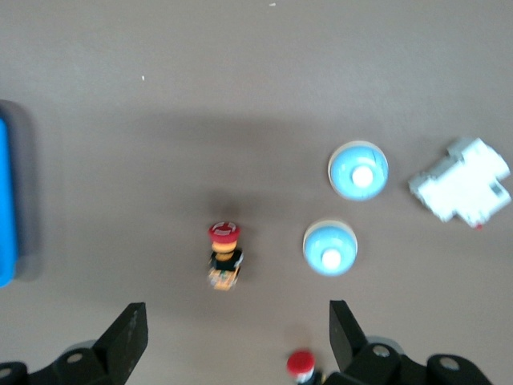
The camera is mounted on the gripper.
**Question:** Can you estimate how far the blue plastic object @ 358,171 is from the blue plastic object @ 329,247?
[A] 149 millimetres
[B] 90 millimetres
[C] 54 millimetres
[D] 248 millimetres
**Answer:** B

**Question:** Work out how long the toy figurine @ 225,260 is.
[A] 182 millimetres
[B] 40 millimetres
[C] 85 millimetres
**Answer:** C

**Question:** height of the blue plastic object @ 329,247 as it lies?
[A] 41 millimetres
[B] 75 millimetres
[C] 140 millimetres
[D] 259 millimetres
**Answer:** A

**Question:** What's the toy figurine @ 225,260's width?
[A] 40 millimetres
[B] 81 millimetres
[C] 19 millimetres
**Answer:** A

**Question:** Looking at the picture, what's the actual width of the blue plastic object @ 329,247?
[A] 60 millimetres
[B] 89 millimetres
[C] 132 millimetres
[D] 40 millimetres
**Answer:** A

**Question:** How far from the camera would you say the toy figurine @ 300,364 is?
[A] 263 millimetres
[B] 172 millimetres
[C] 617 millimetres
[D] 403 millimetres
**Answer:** D

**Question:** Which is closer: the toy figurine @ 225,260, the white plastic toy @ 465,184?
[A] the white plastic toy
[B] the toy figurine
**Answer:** A

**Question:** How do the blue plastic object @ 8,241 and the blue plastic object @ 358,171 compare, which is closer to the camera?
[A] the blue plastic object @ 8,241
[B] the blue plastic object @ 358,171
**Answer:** B

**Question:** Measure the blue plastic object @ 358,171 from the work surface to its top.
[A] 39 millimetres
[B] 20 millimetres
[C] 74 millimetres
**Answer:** A

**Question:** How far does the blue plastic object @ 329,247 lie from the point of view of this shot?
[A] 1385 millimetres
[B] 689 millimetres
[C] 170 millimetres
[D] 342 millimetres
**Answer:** D

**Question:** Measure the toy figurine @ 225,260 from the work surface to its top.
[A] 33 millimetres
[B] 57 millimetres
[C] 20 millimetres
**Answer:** A

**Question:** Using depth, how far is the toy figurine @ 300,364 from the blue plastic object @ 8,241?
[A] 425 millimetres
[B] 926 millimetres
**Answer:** A

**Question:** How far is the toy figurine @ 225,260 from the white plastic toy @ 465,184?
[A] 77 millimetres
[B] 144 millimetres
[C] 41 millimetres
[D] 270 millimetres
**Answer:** D

